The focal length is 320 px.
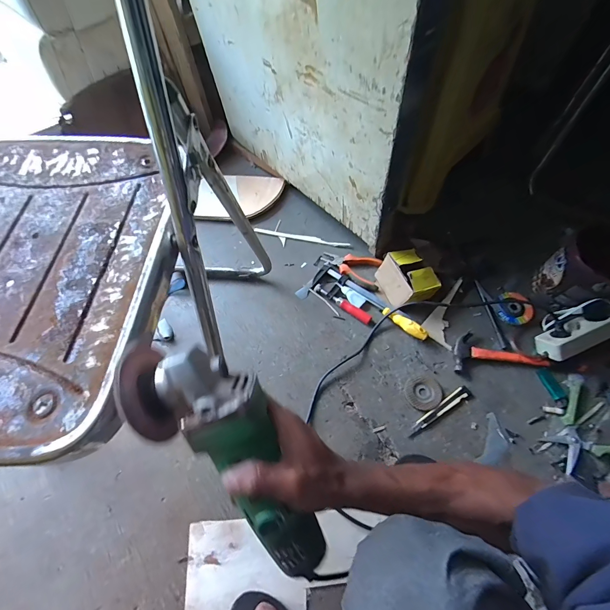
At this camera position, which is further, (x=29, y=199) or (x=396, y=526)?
(x=29, y=199)

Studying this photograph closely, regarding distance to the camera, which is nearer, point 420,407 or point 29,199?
point 29,199

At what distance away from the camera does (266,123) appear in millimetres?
773

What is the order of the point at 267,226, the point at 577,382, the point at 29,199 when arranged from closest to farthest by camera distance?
1. the point at 29,199
2. the point at 577,382
3. the point at 267,226

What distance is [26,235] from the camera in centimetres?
35.4

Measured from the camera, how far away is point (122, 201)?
1.199ft

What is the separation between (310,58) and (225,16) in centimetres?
26.5

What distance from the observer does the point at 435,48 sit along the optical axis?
0.56m

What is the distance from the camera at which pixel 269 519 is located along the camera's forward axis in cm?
28.0

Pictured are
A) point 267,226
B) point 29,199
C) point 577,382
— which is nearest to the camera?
point 29,199

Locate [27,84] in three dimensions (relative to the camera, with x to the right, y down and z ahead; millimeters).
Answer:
(-1005, -800, 1151)

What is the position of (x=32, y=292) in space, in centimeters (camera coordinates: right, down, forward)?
(-27.5, -1.2, 32.0)

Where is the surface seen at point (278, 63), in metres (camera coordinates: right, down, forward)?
(-0.050, -0.453, 0.597)

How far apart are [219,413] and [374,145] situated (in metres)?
0.50

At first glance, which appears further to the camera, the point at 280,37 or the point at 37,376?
the point at 280,37

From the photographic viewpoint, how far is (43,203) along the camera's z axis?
0.37m

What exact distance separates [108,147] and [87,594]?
713mm

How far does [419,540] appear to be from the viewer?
238mm

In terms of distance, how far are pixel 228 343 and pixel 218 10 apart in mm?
689

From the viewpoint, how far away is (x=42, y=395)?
0.887 ft

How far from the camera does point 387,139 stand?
0.51 meters

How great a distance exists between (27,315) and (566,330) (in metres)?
0.89

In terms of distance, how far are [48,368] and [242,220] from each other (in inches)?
12.72
